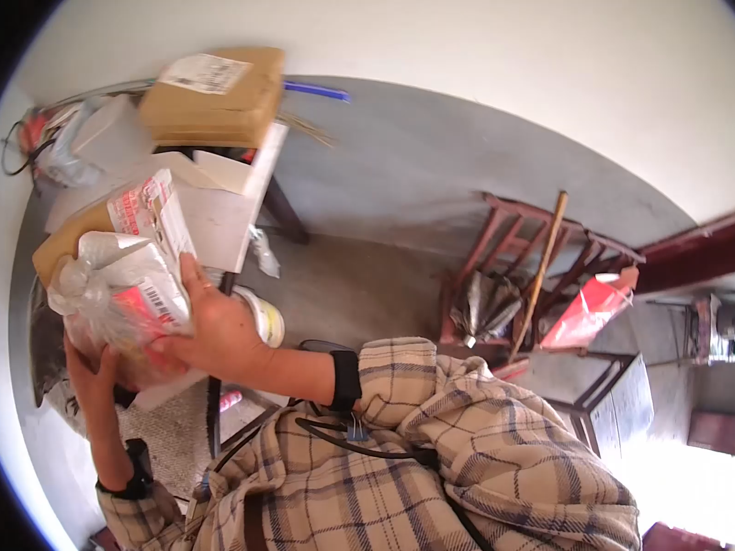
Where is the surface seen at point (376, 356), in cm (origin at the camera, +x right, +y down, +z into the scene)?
(0.8, 7.9, 27.1)

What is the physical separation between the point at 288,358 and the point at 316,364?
1.08 inches

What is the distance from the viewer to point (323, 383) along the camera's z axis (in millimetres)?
246

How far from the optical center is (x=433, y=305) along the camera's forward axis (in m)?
1.28

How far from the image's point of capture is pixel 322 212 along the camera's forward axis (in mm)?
1132

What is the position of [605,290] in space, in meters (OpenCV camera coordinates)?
(0.778, 0.047, 0.689)

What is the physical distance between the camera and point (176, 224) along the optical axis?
0.27m

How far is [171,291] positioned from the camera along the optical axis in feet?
0.69

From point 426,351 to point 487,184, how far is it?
0.57 metres

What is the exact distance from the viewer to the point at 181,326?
0.752 feet

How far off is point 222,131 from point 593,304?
3.651ft

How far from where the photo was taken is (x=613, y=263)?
30.25 inches

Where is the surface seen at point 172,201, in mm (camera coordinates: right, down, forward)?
(-225, -84, 261)

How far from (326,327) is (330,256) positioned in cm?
33.5

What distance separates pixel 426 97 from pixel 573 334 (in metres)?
0.99

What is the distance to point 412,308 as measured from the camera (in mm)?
1273

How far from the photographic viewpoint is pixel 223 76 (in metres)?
0.31

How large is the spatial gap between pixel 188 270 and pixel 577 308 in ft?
3.45
